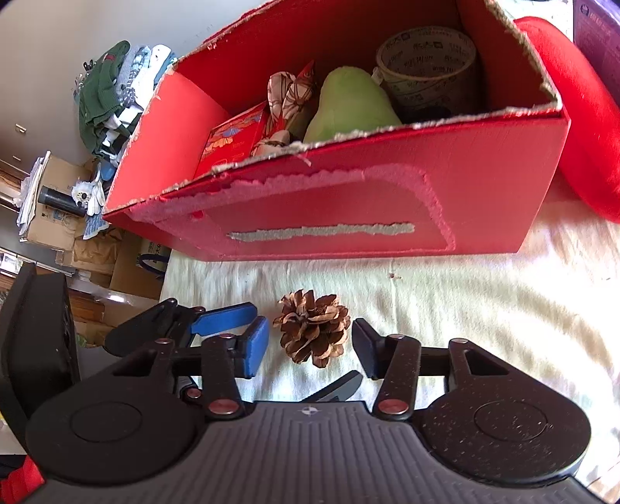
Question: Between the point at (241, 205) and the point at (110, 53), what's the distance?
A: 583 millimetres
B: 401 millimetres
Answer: A: 583 millimetres

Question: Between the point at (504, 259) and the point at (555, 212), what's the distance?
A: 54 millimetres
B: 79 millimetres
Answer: A: 54 millimetres

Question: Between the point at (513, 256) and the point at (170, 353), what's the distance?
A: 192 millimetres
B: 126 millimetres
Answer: A: 192 millimetres

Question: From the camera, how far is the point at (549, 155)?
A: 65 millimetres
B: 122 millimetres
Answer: A: 65 millimetres

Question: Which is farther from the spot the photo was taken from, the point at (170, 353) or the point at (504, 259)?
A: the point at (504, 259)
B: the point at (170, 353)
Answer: A: the point at (504, 259)

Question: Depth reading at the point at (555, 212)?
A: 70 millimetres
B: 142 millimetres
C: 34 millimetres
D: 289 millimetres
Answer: B: 142 millimetres

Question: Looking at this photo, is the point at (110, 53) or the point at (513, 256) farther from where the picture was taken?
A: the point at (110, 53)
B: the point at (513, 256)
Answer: A: the point at (110, 53)

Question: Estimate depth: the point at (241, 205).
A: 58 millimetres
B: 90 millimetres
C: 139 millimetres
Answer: C: 139 millimetres

